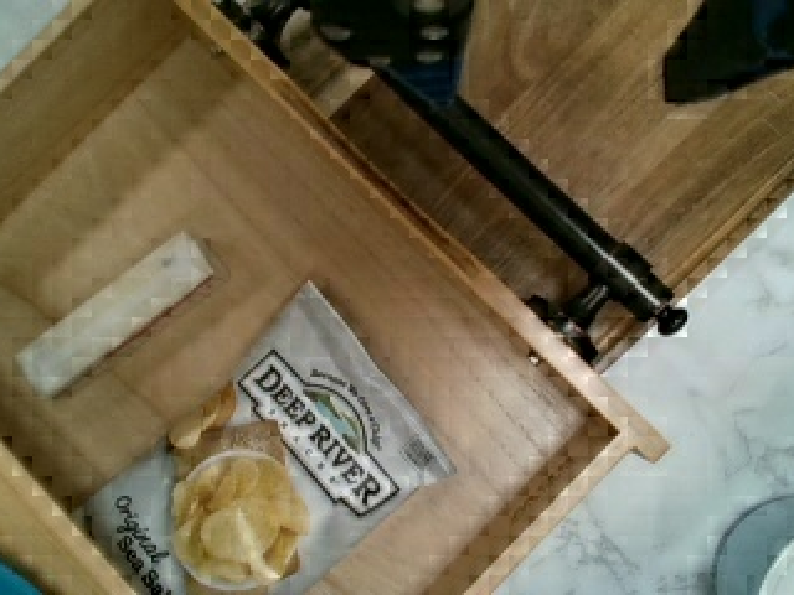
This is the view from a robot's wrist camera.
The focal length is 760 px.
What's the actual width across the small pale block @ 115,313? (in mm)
29 millimetres or so.

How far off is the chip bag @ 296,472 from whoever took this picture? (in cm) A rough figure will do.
40 centimetres, roughly.

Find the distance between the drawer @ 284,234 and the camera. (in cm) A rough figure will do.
I'd say 45 centimetres.

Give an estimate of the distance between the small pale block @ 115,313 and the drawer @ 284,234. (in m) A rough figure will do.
I get 0.10 metres.

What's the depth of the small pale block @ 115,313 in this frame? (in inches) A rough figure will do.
Estimated at 17 inches.

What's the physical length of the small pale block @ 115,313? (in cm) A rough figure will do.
Roughly 12 centimetres at its longest.

